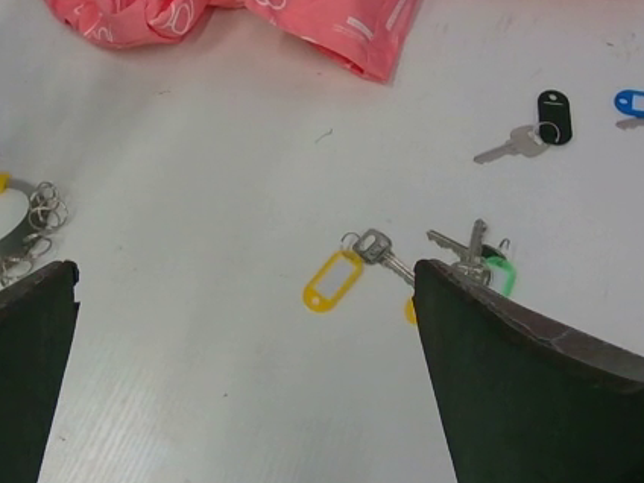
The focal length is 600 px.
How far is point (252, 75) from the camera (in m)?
0.48
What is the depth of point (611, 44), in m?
0.45
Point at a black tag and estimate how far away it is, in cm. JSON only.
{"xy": [553, 104], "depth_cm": 43.4}
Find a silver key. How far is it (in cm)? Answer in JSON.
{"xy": [523, 142], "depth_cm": 42.5}
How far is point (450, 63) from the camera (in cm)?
46.3
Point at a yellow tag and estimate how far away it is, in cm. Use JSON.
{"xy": [340, 271], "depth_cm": 39.7}
